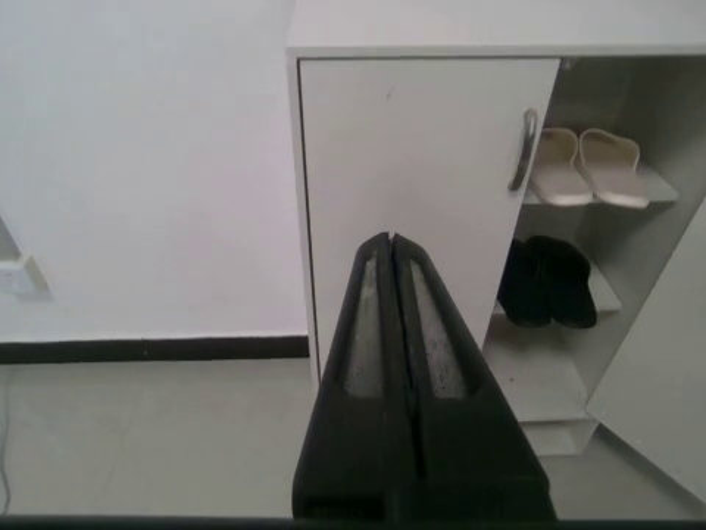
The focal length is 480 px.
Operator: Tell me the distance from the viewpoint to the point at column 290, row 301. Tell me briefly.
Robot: 44 inches or so.
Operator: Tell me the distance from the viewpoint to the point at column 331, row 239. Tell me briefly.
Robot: 24 inches or so.
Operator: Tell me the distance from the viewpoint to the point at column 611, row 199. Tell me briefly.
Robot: 27 inches or so.
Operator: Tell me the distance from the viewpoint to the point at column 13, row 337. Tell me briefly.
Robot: 45 inches or so.
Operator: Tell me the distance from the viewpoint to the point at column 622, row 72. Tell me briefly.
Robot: 32 inches or so.
